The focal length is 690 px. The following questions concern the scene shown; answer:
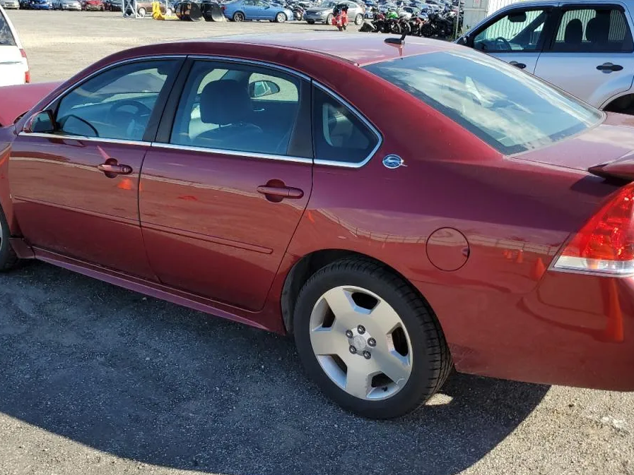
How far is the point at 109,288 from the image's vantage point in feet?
14.9

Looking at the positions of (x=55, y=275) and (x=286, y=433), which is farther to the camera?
(x=55, y=275)

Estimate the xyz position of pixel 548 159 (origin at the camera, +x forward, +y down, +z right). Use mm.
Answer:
(2651, -299, 892)

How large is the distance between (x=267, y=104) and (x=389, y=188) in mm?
876

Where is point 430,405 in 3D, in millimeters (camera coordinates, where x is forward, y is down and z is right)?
(3197, 774, 524)

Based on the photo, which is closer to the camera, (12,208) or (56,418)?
(56,418)

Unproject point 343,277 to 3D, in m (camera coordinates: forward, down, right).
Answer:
(2.91, 0.17, 0.11)

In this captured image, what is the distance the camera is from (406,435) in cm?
298

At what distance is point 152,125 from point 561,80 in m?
5.14

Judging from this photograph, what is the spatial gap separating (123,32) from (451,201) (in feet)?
103

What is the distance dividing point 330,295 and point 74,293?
2.20 m

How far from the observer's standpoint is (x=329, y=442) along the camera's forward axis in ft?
9.68

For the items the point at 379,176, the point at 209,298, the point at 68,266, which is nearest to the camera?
the point at 379,176

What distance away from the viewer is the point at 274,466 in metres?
2.80

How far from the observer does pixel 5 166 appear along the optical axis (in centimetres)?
433

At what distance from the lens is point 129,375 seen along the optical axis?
3.49 m

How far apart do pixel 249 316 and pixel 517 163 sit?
1495 mm

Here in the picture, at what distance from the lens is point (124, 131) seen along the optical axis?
12.3 feet

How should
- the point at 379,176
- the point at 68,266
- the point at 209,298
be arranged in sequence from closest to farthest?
the point at 379,176
the point at 209,298
the point at 68,266

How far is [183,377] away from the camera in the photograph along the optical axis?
3469mm

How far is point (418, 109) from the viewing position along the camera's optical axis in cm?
286

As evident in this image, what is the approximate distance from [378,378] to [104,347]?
1.59m

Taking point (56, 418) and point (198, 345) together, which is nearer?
point (56, 418)
